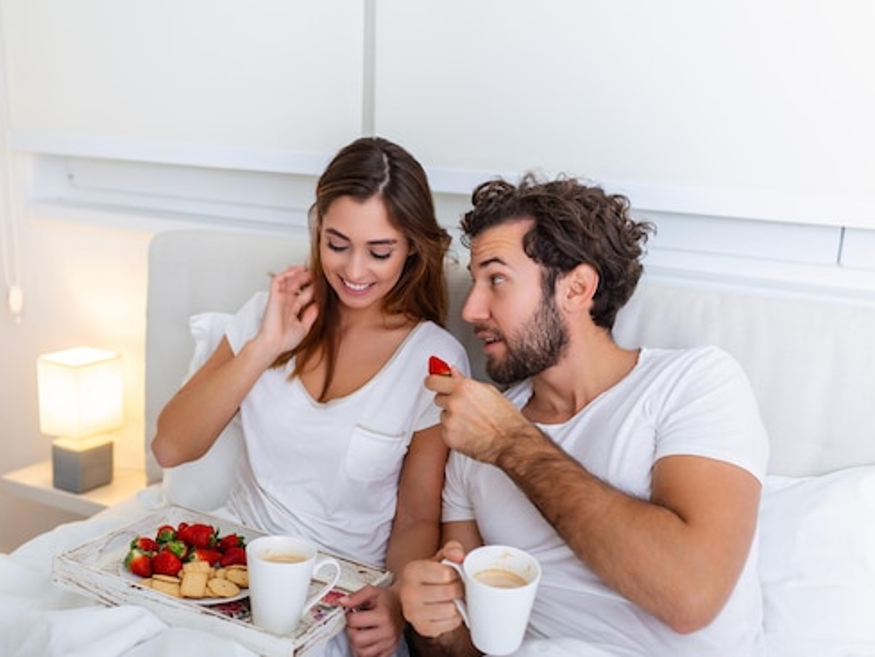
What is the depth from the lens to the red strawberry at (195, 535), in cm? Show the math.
Edges: (179, 532), (214, 532)
True size across the line of sight ≈ 5.4 cm
Size in the image = 214 − 179 = 35 px
Focal length ≈ 990 px
Depth = focal length × true size / size in the image = 990 × 5.4 / 35 = 152.7 cm
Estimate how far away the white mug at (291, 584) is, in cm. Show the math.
Edges: (286, 535), (286, 636)
True size across the line of sight ≈ 13.1 cm
Size in the image = 636 − 535 = 101 px
Depth = focal length × true size / size in the image = 990 × 13.1 / 101 = 128.4 cm
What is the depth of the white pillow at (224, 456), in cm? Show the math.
Edges: (228, 314), (195, 511)
True size across the line of sight ≈ 39.4 cm
Size in the image = √((228 − 195)² + (511 − 314)²) = 200 px
Depth = focal length × true size / size in the image = 990 × 39.4 / 200 = 195.0 cm
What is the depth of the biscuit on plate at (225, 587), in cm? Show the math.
Edges: (206, 586), (241, 590)
True size across the line of sight ≈ 4.9 cm
Size in the image = √((241 − 206)² + (590 − 586)²) = 35 px
Depth = focal length × true size / size in the image = 990 × 4.9 / 35 = 138.6 cm
